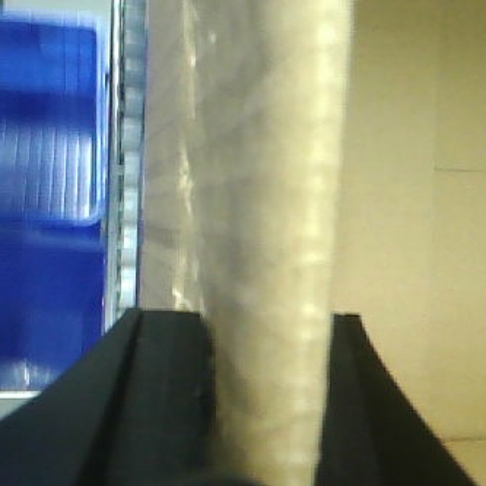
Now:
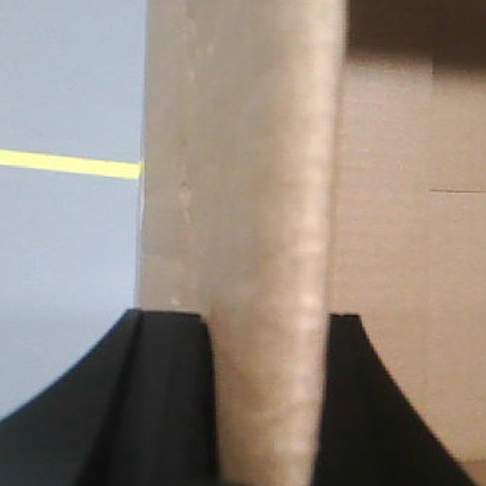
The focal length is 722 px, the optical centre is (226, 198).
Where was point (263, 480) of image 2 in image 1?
moved
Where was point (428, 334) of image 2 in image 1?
[432, 329]
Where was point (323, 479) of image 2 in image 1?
on the gripper
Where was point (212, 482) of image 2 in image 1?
on the gripper
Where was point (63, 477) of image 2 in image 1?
on the gripper
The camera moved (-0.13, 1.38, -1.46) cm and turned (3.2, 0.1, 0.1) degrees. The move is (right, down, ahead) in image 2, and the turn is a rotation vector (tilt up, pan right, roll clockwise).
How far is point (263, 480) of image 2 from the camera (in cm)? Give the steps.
Match in image 1: it moved, so can't triangulate
Depth ≈ 7.9 cm
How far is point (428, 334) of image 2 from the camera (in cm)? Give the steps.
Match in image 1: (432, 329)
Lens distortion: small
Corrected for the turn = (432, 329) rotated by (-3.2, -0.1, -0.1) degrees = (433, 371)
Disparity in y = 371 - 334 = 37 px
Pixels from centre = 371 - 198 = 173 px
Depth = (focal length × move down - pixels from centre × move ahead) / disparity = (722 × 1.38 - 173 × (-1.46)) / 37 = (996.36 - (-252.58)) / 37 = 1248.94 / 37 = 33.8 cm
